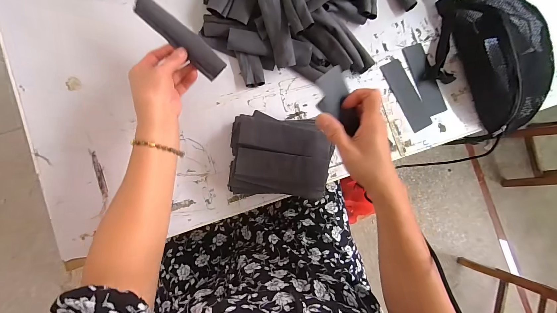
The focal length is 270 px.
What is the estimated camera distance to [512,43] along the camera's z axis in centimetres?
47.8

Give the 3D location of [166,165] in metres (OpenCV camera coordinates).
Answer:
(-0.153, 0.012, 0.363)

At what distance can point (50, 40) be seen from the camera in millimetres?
458

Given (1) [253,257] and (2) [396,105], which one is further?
(2) [396,105]

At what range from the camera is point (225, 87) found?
1.612 feet

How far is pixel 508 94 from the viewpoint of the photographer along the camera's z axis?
19.31 inches

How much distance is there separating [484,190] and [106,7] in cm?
176.0

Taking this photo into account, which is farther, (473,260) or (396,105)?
(473,260)

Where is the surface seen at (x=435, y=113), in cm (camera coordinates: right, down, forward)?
(31.8, -8.7, 54.2)

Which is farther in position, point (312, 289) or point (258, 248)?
point (258, 248)

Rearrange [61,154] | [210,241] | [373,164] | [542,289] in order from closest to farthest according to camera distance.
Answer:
[373,164] → [61,154] → [210,241] → [542,289]

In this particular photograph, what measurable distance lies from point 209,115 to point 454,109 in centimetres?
49.3

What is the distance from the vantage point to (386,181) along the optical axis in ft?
1.09

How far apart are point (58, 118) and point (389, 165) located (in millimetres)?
529

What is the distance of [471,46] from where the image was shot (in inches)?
21.05

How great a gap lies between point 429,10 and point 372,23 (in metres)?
0.14

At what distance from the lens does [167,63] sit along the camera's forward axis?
0.38m

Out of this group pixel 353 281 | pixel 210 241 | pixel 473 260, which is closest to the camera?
pixel 353 281

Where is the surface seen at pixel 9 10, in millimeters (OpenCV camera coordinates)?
(-456, -247, 452)

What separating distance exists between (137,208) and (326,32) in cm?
41.2

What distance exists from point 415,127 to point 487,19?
24.3 cm

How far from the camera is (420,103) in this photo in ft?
1.77

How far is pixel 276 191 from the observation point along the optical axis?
0.45 meters
